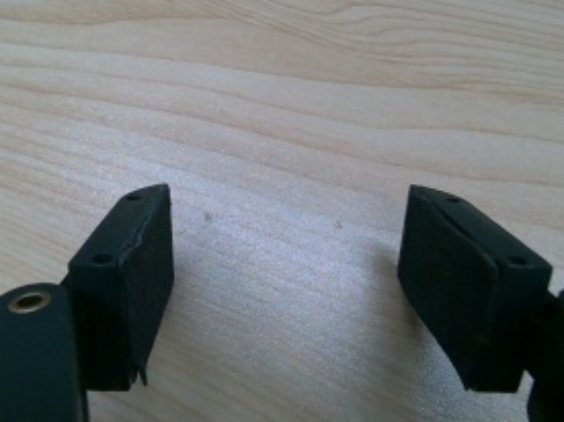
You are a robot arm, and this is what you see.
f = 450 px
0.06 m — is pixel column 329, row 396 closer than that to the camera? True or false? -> false
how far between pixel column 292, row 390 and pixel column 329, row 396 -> 0.8 cm
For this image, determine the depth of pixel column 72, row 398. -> 4.7 cm
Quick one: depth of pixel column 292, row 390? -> 9.5 cm
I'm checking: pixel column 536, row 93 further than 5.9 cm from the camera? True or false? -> true
